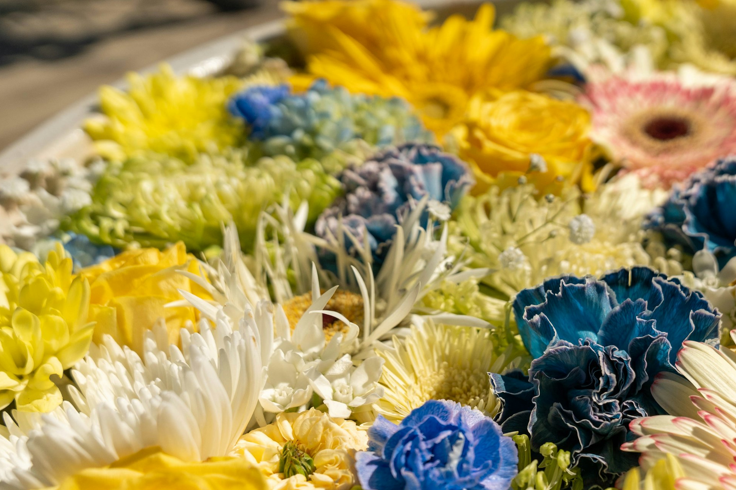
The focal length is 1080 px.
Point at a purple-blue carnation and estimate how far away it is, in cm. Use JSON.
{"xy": [440, 468], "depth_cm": 22.7}
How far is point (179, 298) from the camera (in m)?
0.270
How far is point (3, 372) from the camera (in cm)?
25.2
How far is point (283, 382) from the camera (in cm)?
26.4
